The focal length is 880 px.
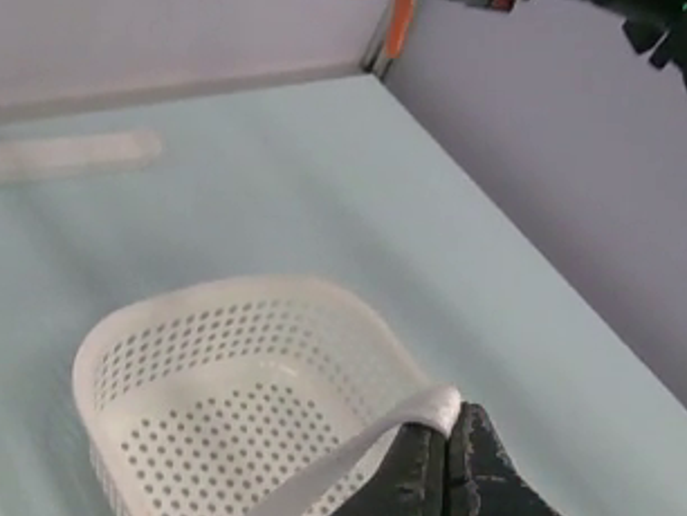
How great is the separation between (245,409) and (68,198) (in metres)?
0.239

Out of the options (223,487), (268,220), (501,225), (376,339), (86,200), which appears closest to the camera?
(223,487)

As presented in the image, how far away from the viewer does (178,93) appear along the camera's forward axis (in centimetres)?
94.0

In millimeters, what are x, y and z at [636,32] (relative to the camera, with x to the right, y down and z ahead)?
(160, -123, 471)

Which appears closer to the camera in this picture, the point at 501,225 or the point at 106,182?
the point at 106,182

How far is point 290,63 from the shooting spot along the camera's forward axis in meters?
1.040

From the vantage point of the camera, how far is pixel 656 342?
943mm

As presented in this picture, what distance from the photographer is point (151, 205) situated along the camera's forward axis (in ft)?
2.604

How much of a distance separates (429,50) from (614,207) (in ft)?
0.997

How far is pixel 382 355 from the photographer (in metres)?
0.673

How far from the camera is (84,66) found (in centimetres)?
85.1

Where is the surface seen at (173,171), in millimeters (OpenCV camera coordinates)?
(-152, -77, 833)

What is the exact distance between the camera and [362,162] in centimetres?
95.6

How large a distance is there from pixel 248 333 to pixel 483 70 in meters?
0.501

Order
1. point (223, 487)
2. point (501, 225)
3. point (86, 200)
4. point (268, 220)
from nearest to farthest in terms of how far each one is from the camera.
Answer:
1. point (223, 487)
2. point (86, 200)
3. point (268, 220)
4. point (501, 225)

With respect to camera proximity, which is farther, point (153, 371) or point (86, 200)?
point (86, 200)

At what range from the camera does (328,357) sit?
70.3cm

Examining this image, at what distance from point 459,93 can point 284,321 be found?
1.582 feet

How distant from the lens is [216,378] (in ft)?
2.239

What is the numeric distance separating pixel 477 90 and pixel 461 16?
0.086 metres

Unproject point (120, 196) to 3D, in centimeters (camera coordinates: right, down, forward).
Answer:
(-18.9, -5.2, 78.8)

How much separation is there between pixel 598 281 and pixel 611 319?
47 millimetres

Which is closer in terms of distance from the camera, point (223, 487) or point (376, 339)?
point (223, 487)
